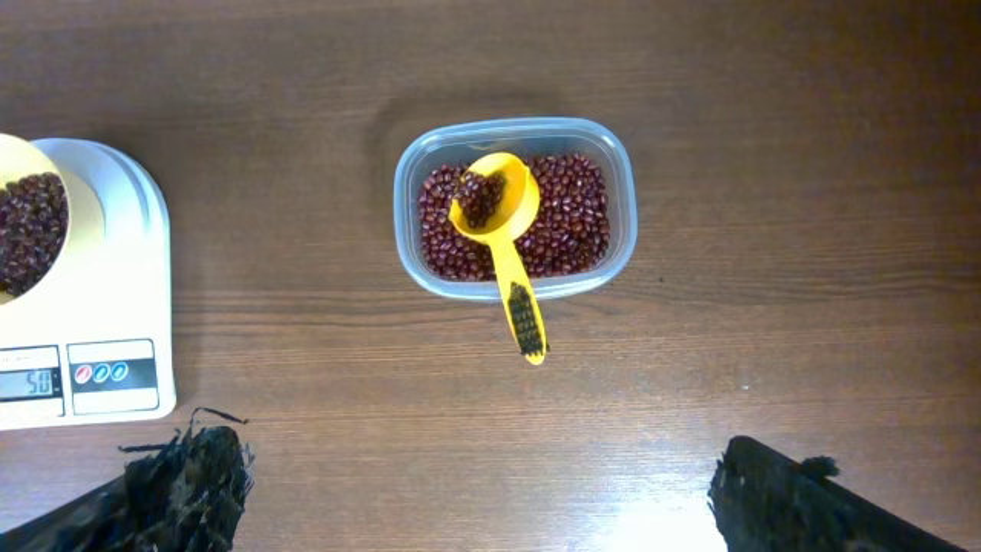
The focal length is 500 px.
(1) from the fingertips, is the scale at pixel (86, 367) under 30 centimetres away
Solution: no
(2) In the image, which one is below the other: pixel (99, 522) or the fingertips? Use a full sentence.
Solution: In the image, pixel (99, 522) is below the fingertips.
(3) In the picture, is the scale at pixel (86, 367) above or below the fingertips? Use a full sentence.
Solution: The scale at pixel (86, 367) appears above the fingertips in the picture.
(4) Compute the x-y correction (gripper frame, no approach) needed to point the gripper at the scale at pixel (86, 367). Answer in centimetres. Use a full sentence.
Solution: Aligning the claw with the scale at pixel (86, 367) in the gripper frame takes 30.9 centimetres left and 15.1 centimetres down.
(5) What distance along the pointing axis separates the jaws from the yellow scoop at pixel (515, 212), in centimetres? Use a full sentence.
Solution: To be level with the yellow scoop at pixel (515, 212), the gripper must still advance 24.8 centimetres.
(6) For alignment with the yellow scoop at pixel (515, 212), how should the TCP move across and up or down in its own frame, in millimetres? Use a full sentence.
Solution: Aligning the claw with the yellow scoop at pixel (515, 212) in the gripper's own frame takes 18 millimetres right and 29 millimetres down.
